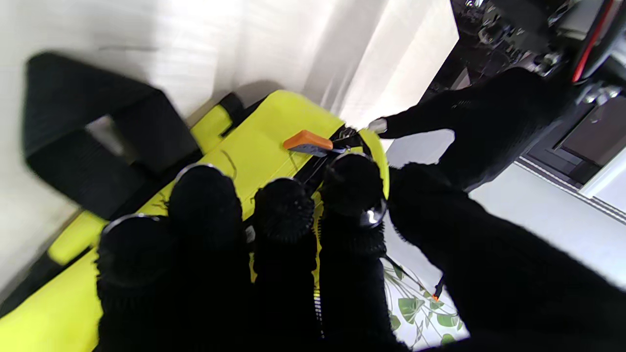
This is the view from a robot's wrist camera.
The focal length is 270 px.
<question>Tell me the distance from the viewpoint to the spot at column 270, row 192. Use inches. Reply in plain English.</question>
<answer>The distance from the camera to the spot at column 270, row 192 is 3.3 in.</answer>
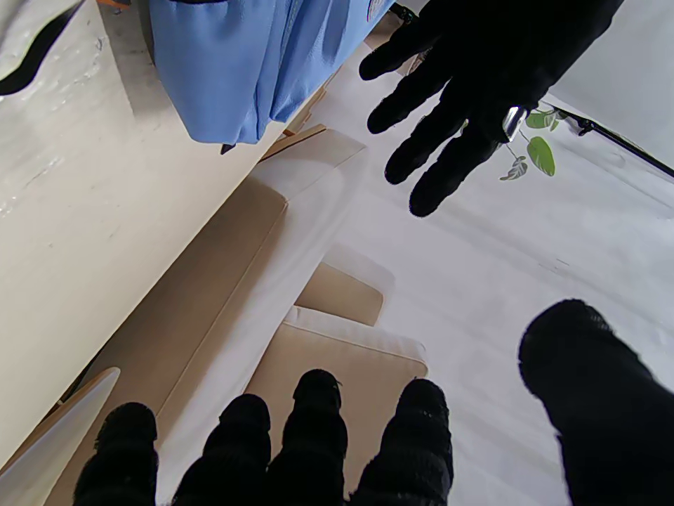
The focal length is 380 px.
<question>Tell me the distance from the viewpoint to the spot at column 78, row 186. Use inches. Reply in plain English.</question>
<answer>The distance from the camera to the spot at column 78, row 186 is 8.5 in.</answer>
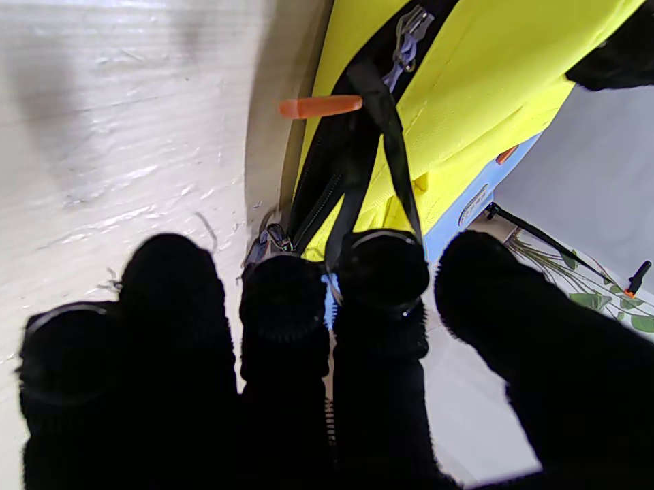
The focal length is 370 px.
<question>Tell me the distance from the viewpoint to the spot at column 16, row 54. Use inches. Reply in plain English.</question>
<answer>The distance from the camera to the spot at column 16, row 54 is 3.4 in.</answer>
